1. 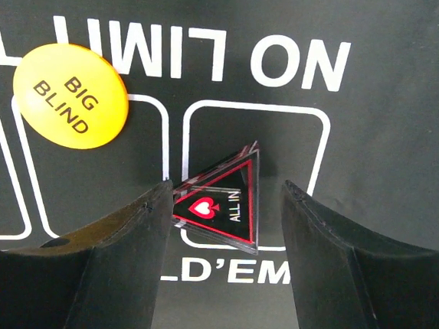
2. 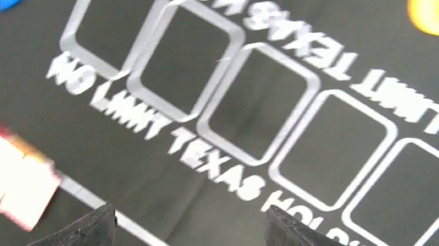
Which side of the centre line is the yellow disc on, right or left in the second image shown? Right.
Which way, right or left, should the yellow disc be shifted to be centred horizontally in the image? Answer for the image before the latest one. Right.
